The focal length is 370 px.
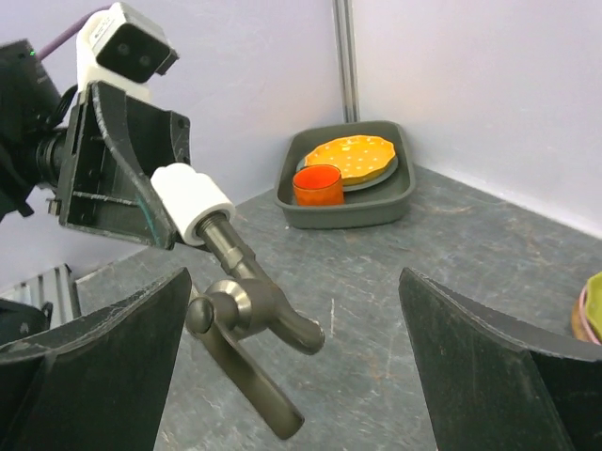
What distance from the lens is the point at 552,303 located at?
1.528 ft

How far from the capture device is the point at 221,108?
75.8cm

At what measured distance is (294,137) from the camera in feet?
2.85

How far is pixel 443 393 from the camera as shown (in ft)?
0.35

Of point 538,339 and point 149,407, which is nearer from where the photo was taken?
point 538,339

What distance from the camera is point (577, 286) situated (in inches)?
18.91

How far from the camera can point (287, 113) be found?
2.787ft

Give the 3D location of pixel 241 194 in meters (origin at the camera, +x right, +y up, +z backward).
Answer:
(-0.137, 0.077, -0.873)

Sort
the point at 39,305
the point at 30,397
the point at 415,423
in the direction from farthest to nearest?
the point at 39,305 > the point at 415,423 > the point at 30,397

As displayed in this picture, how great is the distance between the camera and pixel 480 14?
1.876ft

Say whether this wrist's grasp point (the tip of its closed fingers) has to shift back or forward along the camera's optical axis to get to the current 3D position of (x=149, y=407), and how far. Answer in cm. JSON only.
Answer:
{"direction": "back", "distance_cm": 4.0}

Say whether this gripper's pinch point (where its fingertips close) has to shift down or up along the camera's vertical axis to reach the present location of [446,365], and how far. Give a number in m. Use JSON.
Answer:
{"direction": "down", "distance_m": 0.019}

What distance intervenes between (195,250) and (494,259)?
0.50m

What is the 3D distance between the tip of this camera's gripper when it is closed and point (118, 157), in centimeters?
15.4

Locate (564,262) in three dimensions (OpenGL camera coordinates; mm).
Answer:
(376, -51, -515)

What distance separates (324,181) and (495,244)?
0.961 feet

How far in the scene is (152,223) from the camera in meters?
0.22

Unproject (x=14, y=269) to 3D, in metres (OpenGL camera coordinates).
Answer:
(-0.531, -0.080, -0.678)

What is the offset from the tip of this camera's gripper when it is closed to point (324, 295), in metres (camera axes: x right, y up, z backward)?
(0.038, -0.081, -0.393)

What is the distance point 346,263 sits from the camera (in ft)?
1.93

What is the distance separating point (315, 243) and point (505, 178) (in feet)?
1.20

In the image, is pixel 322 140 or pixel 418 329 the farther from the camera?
pixel 322 140

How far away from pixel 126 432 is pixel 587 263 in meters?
0.61

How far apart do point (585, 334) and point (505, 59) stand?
16.49 inches

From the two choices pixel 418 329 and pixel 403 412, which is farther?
pixel 403 412

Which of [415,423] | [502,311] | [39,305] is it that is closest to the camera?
[415,423]
